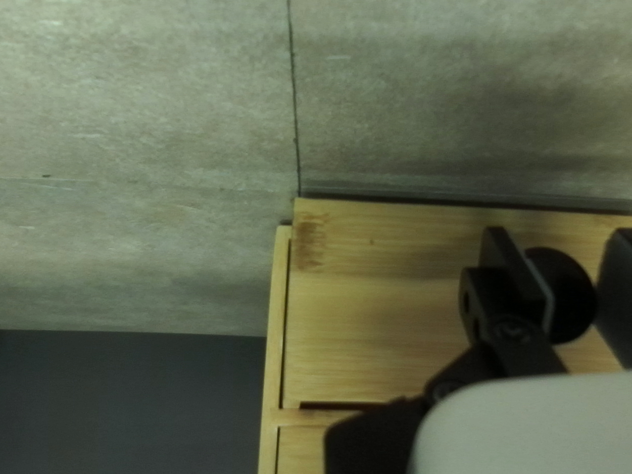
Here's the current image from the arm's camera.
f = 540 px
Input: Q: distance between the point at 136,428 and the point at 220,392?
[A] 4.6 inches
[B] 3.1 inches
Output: B
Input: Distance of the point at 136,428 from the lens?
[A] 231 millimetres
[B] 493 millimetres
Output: B
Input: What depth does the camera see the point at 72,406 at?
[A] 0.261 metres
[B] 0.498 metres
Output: B
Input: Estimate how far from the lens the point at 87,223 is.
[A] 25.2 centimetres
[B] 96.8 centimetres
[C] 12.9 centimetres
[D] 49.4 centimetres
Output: A
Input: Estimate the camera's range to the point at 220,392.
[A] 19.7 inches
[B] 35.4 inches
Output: A
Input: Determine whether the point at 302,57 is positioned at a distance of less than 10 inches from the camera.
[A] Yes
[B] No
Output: A
